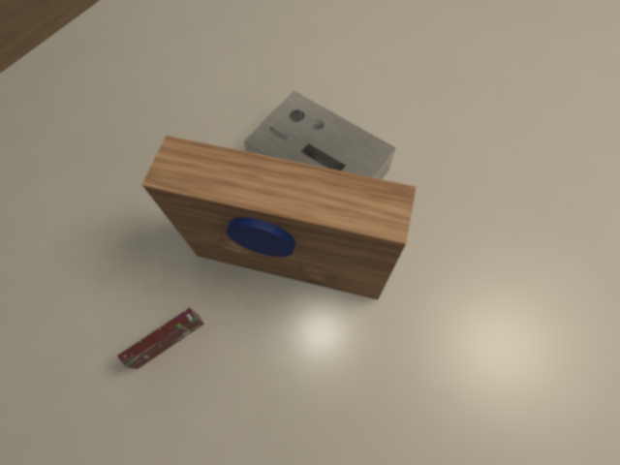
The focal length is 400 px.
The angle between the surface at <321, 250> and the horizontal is 90°.
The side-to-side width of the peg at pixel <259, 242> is 4.9cm.
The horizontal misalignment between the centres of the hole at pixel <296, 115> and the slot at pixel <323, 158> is 5.6cm.
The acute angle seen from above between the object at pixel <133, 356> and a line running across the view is 36°.
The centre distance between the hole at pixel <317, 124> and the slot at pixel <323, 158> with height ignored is 4.0cm.
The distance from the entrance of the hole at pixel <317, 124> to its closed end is 0.7cm.
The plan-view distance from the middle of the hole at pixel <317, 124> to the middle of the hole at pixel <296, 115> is 2.3cm.
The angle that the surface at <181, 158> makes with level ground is 0°.
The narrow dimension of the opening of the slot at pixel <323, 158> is 1.2cm.
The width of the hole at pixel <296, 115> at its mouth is 1.5cm.
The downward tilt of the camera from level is 66°.
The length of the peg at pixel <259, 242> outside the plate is 0.6cm.
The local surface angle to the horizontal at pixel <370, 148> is 0°.
